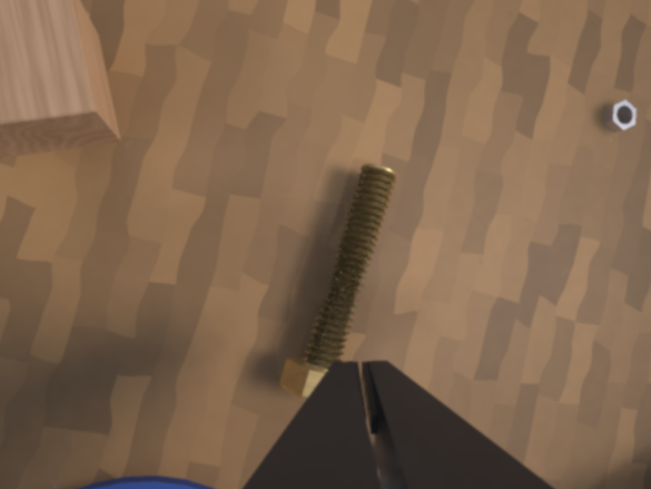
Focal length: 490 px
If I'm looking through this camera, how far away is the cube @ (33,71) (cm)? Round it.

Roughly 11cm from the viewpoint.

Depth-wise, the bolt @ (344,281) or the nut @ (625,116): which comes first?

The bolt is nearer.

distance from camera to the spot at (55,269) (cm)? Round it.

14cm, roughly.

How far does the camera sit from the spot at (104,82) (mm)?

Roughly 135mm from the viewpoint.

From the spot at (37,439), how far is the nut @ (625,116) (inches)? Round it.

~9in

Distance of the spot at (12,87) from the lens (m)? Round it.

That's 0.11m.

